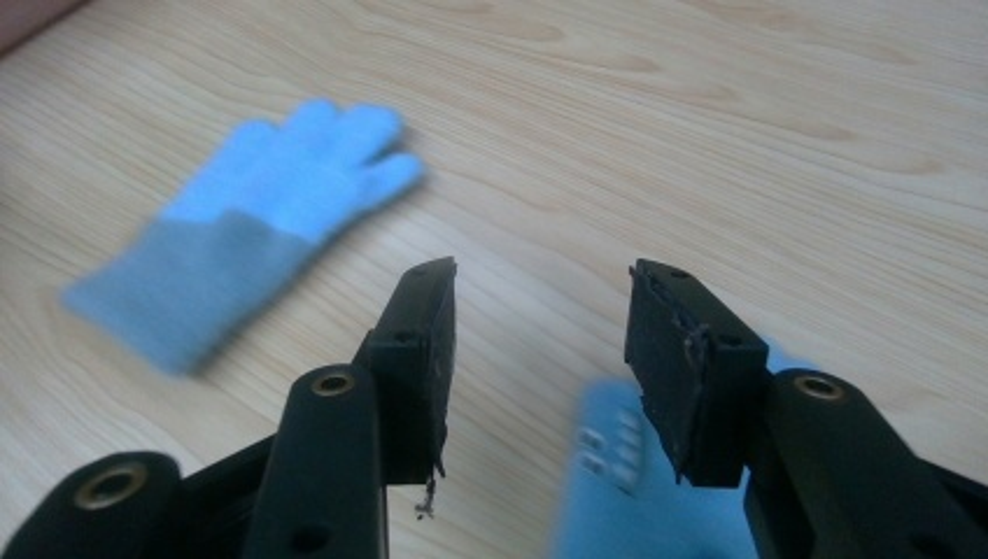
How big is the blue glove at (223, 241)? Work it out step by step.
Real size ≈ 12.8 cm
Edges: (114, 335), (382, 107)
Size in pixels = sqrt((382 - 114)^2 + (335 - 107)^2) = 352 px
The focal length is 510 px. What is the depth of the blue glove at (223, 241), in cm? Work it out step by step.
Depth = focal length * real size / size in pixels = 510 * 12.8 / 352 = 18.5 cm
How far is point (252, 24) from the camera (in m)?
0.262
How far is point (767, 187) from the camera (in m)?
0.196
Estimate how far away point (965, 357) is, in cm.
16.1
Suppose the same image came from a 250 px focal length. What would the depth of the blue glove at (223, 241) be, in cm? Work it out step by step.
Depth = focal length * real size / size in pixels = 250 * 12.8 / 352 = 9.1 cm
